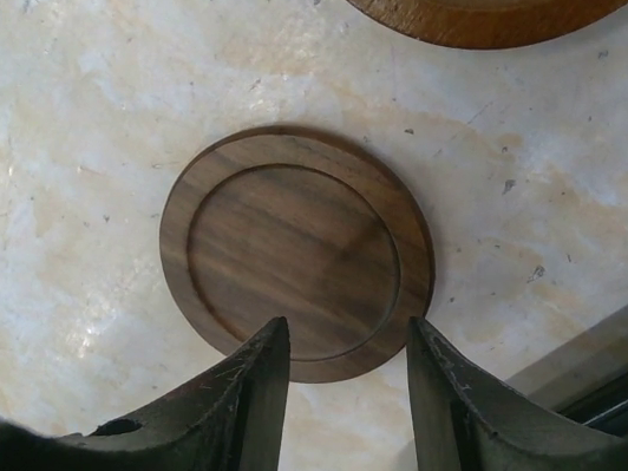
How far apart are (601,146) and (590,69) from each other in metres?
0.02

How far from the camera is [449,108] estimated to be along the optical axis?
140 millimetres

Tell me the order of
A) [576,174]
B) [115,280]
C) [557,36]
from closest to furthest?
[557,36] < [576,174] < [115,280]

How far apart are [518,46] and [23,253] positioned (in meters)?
0.18

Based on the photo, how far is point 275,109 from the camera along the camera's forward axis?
0.15 metres

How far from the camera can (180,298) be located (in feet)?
0.59

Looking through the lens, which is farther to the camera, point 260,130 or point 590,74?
point 260,130

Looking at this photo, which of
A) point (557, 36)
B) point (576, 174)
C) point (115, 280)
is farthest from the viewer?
point (115, 280)

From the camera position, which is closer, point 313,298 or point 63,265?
point 313,298

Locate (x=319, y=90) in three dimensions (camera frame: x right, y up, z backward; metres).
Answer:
(0.002, 0.041, -0.147)

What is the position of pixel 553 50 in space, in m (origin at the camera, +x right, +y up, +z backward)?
(0.062, 0.048, -0.128)

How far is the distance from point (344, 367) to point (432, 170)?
7.4cm

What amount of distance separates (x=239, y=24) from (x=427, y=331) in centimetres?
9.8

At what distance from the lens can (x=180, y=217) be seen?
16.8 centimetres

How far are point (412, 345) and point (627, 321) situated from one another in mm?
78

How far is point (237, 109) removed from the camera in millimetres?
155

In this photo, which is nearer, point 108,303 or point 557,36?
point 557,36

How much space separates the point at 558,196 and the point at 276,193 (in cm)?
8.3

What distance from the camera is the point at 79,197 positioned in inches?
7.12

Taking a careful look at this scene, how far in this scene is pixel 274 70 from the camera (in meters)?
0.15

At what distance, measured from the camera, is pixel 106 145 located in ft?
0.56

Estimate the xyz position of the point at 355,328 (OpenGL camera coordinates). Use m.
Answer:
(0.014, -0.031, -0.169)

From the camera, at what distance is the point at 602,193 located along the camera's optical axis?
0.14m
